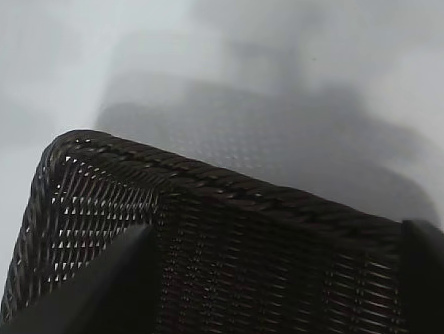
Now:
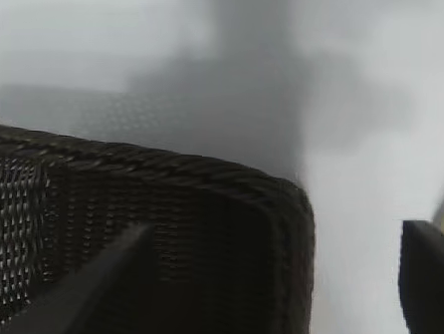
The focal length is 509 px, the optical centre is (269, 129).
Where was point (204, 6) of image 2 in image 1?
[354, 56]
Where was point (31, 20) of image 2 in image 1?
[162, 44]
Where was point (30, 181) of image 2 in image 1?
[141, 206]
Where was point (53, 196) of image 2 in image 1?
[159, 225]
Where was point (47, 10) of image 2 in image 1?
[181, 36]
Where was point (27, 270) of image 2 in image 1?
hidden
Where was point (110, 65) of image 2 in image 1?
[240, 100]
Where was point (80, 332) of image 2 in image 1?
on the gripper
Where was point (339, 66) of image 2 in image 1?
out of view
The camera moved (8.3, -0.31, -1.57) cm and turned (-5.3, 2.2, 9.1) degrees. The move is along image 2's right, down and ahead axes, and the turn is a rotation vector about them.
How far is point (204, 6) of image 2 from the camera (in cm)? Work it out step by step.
Same point in image 1: (354, 56)
Lens distortion: small
Without the rotation = (354, 56) rotated by (5.3, -2.2, -9.1) degrees = (319, -3)
Shift in x = 319 − 204 = 115 px
Pixels from centre = 319 − 269 = 50 px
Depth = (focal length × move right − pixels from centre × move ahead) ÷ shift = (509 × 8.3 − 50 × (-1.57)) ÷ 115 = (4224.7 − (-78.5)) ÷ 115 = 4303.2 ÷ 115 = 37.4 cm
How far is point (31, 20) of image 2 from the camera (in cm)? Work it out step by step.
Same point in image 1: (162, 44)
Lens distortion: small
Without the rotation = (162, 44) rotated by (5.3, -2.2, -9.1) degrees = (123, 14)
Shift in x = 123 − 31 = 92 px
Pixels from centre = 123 − 269 = -146 px
Depth = (focal length × move right − pixels from centre × move ahead) ÷ shift = (509 × 8.3 − (-146) × (-1.57)) ÷ 92 = (4224.7 − 229.22) ÷ 92 = 3995.48 ÷ 92 = 43.4 cm
